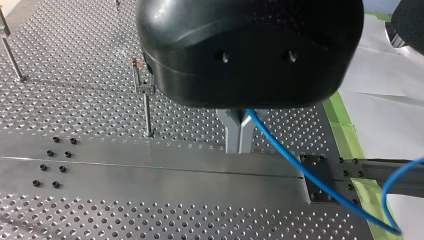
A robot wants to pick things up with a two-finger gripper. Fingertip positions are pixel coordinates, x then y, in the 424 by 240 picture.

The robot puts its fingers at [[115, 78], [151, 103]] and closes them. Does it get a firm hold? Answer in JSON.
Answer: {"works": false, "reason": "slips"}

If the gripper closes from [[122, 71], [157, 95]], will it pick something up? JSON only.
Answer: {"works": true}

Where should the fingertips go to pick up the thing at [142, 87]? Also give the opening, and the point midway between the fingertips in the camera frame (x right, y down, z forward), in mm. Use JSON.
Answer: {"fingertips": [[123, 85], [156, 79]], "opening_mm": 54, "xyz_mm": [-120, -71, 493]}

